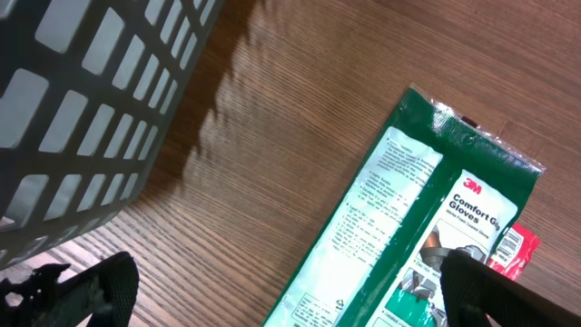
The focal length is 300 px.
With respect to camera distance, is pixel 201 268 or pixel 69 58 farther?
pixel 201 268

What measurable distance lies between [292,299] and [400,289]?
8.7 centimetres

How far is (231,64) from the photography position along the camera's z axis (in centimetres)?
26.5

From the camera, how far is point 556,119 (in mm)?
266

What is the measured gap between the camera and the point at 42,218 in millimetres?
139

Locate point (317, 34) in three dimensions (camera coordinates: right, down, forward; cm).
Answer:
(2.3, -11.9, 26.8)

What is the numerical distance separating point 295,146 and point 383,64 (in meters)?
0.110

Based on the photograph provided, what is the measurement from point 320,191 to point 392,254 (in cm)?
7.9

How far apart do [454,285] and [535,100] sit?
26.9 centimetres

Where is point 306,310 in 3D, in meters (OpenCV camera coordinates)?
(0.012, 0.117, 0.235)

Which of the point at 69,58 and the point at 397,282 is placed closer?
the point at 69,58

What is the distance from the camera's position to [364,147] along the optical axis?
262 mm

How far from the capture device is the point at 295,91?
26.4cm

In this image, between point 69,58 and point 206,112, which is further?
point 206,112

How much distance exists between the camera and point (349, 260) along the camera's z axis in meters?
0.240

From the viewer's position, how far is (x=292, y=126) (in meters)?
0.262

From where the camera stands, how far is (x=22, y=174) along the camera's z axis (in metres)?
0.116

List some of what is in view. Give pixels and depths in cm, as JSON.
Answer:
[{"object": "gloves", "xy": [398, 237], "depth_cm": 24.1}]
